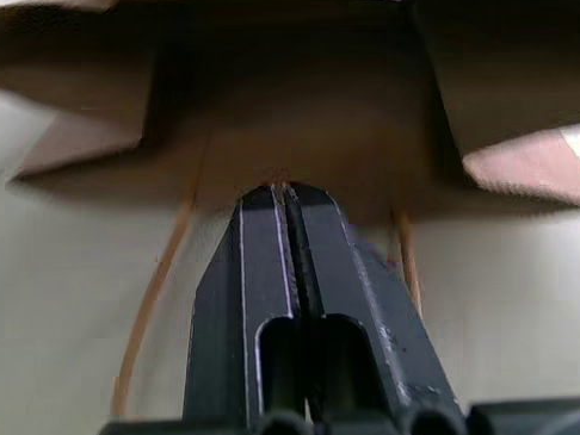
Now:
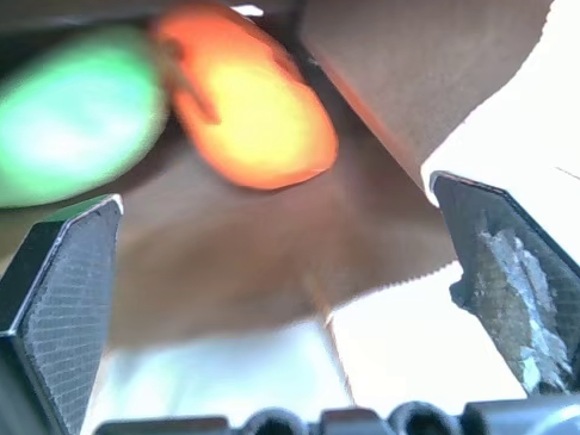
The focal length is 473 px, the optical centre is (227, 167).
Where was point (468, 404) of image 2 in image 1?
on the gripper
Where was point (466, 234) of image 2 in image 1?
on the gripper
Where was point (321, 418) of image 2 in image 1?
on the gripper
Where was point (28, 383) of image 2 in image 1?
on the gripper
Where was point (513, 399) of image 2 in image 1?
on the gripper
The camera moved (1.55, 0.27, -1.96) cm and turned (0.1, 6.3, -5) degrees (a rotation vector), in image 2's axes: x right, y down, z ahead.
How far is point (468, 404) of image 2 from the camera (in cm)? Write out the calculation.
Match in image 1: it moves with the camera, so can't triangulate
Depth ≈ 6.0 cm
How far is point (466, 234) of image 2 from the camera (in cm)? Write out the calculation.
Match in image 1: it moves with the camera, so can't triangulate
Depth ≈ 9.3 cm
